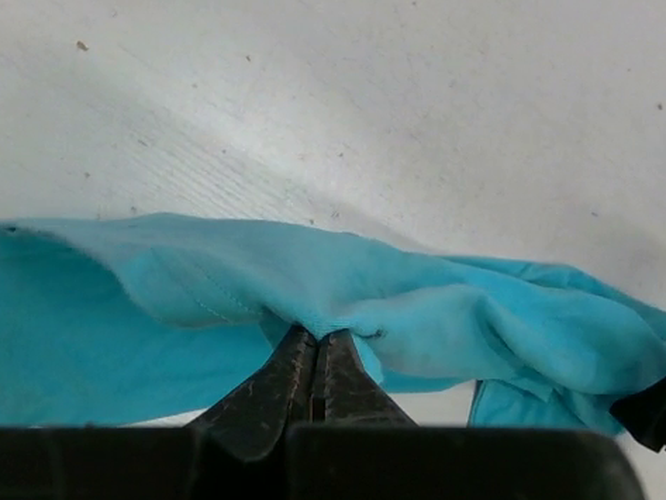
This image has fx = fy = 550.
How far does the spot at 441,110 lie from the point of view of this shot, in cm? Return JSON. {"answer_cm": 45.1}
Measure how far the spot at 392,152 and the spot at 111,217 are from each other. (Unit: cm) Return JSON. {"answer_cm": 21.1}
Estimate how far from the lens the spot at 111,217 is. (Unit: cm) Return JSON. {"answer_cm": 35.8}
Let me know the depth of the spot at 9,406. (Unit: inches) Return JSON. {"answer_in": 13.2}
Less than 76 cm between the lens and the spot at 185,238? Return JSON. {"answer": true}
